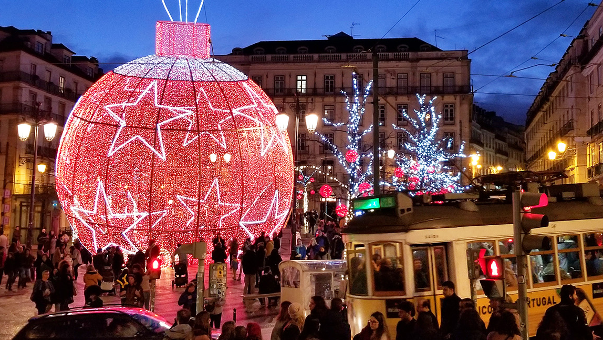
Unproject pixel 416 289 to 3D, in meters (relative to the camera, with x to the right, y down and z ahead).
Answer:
(1.71, 1.77, 11.28)

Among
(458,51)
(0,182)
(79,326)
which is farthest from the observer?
(458,51)

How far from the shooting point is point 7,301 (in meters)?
20.0

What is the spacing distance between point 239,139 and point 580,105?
35.2m

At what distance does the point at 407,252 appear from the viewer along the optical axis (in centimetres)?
1131

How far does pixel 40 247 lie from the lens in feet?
73.1

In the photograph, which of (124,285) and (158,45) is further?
(158,45)

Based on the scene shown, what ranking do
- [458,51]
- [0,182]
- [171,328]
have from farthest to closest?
1. [458,51]
2. [0,182]
3. [171,328]

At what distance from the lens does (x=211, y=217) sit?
2336cm

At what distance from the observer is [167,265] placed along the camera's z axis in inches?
1046

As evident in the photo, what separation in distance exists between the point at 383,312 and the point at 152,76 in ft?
47.9

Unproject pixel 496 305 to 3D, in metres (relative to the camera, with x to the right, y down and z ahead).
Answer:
(2.13, 1.47, 8.21)

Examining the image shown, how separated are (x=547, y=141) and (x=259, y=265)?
5268 cm

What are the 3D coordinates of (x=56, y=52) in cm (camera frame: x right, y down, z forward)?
(-1770, -847, 5504)

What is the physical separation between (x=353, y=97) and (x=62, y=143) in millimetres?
46080

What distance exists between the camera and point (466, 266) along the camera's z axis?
11.6 metres

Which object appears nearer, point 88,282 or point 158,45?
point 88,282

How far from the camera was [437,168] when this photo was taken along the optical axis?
162 feet

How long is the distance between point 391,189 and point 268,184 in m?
19.7

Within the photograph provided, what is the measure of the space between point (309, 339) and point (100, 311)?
4.29 metres

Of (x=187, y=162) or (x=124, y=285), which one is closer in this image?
(x=124, y=285)

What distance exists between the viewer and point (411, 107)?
6864cm

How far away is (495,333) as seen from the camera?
7132mm
